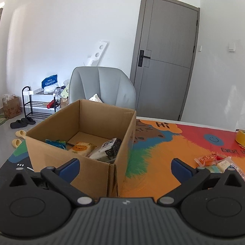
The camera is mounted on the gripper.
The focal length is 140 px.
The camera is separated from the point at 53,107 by 6 ft.
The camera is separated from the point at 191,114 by 6 ft.
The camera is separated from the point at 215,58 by 4 ft.
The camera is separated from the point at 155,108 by 7 ft.
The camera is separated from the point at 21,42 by 5 ft.
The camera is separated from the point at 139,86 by 6 ft.
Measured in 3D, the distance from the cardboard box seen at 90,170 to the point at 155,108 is 6 ft.
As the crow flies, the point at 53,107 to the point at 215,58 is 7 ft.
